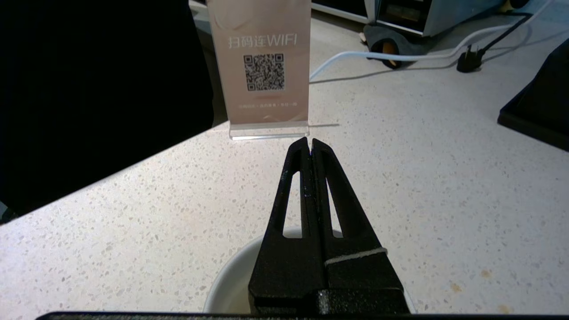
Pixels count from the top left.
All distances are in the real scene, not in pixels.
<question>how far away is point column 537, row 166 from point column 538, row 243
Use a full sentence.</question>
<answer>The Euclidean distance from point column 538, row 243 to point column 537, row 166 measures 11 cm.</answer>
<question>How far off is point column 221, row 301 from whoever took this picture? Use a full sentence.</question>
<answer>The range from the camera to point column 221, row 301 is 13 cm.</answer>
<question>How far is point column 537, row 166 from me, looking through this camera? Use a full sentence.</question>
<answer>The z-distance from the camera to point column 537, row 166 is 31 cm.</answer>
